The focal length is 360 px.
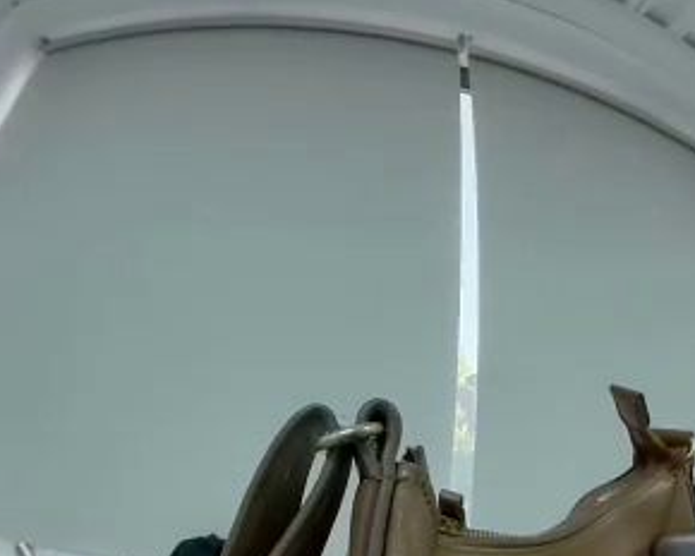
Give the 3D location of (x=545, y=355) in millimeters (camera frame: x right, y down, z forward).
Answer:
(559, 197, 918)

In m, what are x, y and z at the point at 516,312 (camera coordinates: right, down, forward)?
(0.475, 0.081, 0.961)

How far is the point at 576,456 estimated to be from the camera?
80.6 cm

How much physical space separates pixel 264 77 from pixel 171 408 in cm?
108.0

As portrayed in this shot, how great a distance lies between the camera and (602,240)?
3.602 ft

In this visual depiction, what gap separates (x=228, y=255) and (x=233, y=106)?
0.534 m

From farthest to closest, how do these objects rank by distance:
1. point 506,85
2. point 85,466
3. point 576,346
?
point 506,85, point 576,346, point 85,466

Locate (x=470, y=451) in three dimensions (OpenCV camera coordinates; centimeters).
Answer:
(31.5, 43.2, 80.7)

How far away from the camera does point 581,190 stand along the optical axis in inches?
45.96

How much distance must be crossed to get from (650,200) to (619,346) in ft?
2.302

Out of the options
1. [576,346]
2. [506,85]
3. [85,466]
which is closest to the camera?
[85,466]

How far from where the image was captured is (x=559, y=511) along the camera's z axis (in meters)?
0.740

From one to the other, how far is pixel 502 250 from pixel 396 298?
1.182 ft

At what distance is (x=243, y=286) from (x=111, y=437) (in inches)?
20.03

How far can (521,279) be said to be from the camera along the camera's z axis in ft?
3.295

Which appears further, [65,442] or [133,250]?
[133,250]

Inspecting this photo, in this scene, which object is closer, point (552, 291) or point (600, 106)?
point (552, 291)

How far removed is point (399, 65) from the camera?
1.295 meters

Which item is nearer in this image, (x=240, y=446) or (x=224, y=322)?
(x=240, y=446)

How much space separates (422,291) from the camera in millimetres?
974

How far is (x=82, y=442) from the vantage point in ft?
2.474

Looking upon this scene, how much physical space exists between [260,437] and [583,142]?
1.521m

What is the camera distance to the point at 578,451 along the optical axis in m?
0.812
